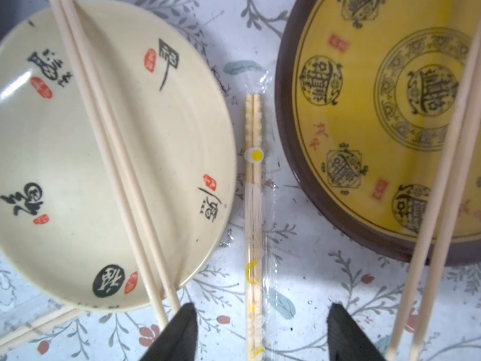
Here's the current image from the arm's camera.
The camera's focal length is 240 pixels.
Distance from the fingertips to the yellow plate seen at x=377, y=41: thirteen centimetres.
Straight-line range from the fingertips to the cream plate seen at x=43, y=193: fifteen centimetres.
